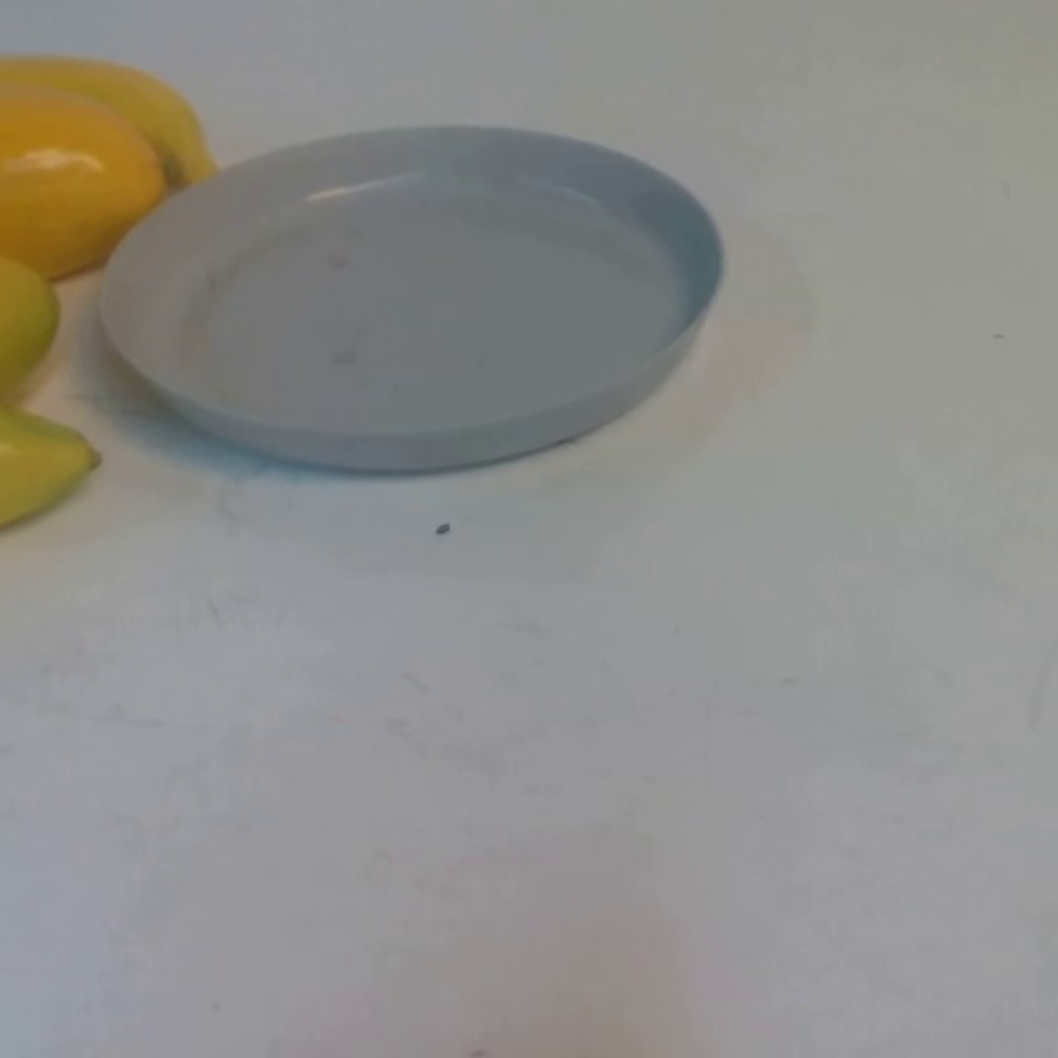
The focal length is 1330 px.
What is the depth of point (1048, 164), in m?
0.535
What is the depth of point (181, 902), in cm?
27.3
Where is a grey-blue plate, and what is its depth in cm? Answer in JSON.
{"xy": [408, 289], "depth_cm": 44.7}
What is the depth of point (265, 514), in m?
0.365
